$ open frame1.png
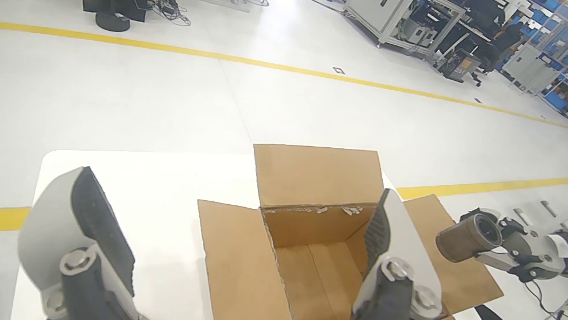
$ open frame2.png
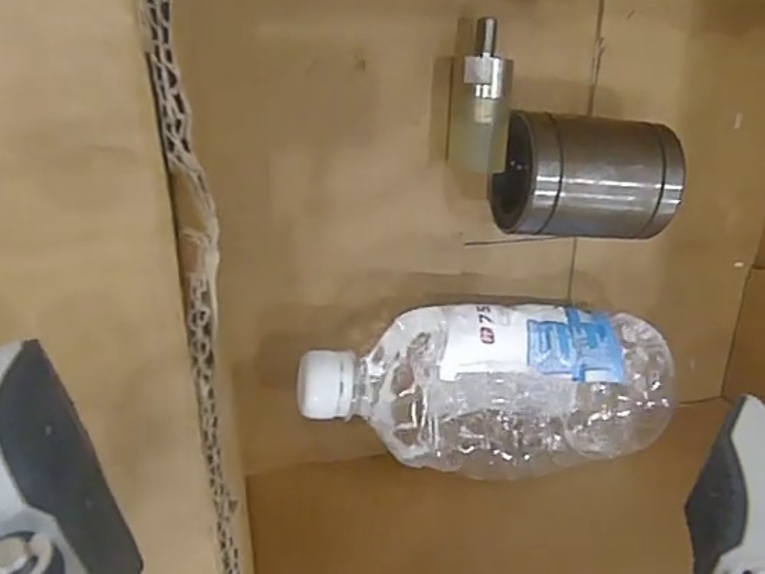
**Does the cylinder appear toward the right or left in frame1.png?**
Right.

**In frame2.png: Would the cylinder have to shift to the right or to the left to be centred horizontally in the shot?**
Left.

